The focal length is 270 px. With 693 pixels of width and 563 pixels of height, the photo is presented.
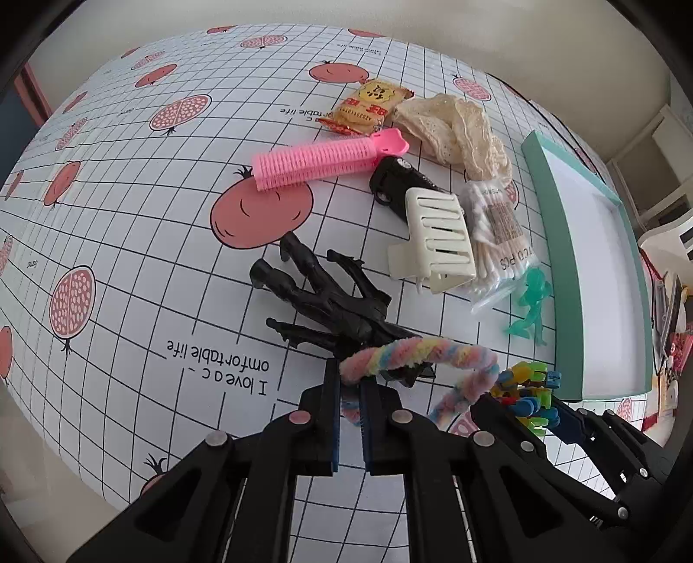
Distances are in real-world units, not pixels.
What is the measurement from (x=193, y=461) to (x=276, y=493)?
26 mm

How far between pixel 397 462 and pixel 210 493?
5.2 centimetres

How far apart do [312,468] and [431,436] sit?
36mm

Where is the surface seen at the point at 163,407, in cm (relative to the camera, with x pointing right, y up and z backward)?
(-12.1, -7.6, -13.6)

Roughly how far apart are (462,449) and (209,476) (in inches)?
2.81

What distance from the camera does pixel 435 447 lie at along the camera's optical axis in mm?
62

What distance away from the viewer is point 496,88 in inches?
13.90

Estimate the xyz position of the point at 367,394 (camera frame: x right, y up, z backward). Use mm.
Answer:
(9, -38, -96)

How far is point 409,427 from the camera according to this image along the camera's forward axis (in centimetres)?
7.2

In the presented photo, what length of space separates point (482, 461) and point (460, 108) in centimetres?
28.0

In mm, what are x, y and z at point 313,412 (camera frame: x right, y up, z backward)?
(-11, -41, -85)

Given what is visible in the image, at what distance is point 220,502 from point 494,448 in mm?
76

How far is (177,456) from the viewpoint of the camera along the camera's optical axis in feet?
0.419

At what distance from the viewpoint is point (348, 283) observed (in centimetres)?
17.8

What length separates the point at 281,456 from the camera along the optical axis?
6.0cm

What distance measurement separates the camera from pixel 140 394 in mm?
134

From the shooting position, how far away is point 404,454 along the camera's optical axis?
0.217 ft

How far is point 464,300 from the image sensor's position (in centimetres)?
18.8
